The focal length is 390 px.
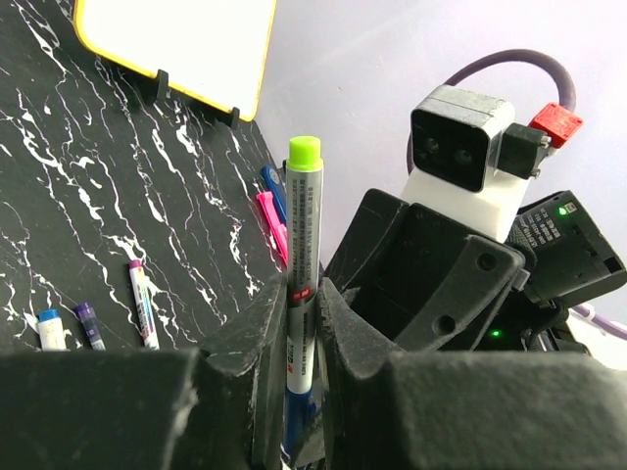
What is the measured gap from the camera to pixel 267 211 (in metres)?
0.582

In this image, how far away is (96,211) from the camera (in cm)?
31.8

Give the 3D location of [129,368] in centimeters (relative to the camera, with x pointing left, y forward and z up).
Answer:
(1.5, 3.3, -1.1)

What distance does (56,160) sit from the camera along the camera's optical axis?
301 millimetres

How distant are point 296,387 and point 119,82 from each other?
38.3 centimetres

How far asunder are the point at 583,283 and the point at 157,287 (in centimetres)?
32.3

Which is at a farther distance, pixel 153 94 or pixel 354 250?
pixel 153 94

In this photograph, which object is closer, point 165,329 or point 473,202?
point 473,202

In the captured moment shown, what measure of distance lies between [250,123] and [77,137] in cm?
36.4

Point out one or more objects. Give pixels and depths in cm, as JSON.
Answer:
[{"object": "pen", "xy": [305, 246], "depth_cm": 12.0}]

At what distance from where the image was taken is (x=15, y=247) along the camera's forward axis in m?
0.251

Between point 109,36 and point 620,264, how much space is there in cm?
43.6

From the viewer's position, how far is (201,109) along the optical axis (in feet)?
1.744

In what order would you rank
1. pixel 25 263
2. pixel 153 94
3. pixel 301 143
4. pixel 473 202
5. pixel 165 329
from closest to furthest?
pixel 301 143 → pixel 473 202 → pixel 25 263 → pixel 165 329 → pixel 153 94

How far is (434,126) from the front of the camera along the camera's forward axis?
18.2 centimetres

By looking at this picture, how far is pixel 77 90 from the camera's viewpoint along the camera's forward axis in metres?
0.346

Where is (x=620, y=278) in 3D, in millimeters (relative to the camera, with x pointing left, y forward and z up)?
(-192, 231, -25)

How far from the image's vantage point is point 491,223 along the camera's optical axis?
0.597ft
